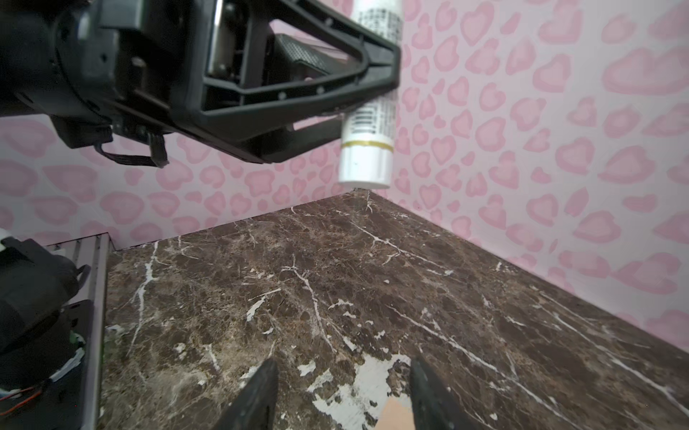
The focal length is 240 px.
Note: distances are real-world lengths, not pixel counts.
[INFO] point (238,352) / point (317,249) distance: 252 mm
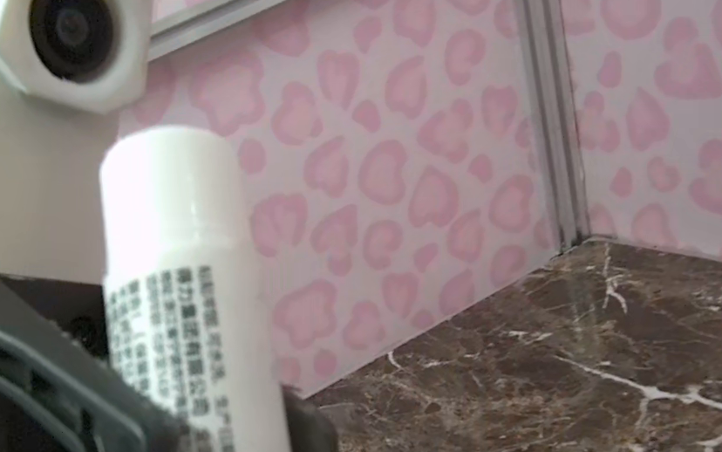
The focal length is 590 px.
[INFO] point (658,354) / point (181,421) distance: 574 mm
